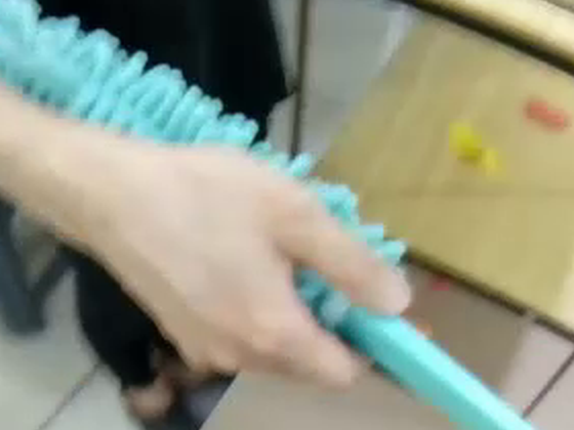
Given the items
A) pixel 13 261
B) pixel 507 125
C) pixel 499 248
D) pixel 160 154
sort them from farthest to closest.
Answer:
pixel 13 261 → pixel 507 125 → pixel 499 248 → pixel 160 154

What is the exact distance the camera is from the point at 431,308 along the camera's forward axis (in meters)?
0.613

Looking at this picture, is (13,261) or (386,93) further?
(13,261)

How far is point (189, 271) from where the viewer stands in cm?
28.7

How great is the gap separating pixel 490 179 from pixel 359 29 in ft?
5.825

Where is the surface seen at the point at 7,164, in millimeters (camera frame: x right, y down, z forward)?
(-122, -24, 313)

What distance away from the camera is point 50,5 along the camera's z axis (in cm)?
52.5

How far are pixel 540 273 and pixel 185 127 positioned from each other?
0.237 metres

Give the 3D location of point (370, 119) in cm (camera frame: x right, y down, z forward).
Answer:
(5.8, -6.6, 51.4)

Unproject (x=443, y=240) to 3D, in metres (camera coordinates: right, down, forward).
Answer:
(0.097, 0.014, 0.454)

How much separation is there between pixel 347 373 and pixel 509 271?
0.586 feet

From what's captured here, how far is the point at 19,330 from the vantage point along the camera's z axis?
153.2 centimetres

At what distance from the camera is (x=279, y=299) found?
0.951ft

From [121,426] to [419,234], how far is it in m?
1.158

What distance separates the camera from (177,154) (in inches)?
11.63

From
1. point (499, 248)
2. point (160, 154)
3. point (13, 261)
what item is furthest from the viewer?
point (13, 261)

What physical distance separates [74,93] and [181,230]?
0.118 m

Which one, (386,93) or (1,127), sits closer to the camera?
(1,127)

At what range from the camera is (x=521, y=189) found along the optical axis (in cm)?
48.5

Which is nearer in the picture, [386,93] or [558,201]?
[558,201]

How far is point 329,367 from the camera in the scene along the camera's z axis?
0.304 m

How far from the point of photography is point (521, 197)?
0.480 metres

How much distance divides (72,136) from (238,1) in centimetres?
39.5
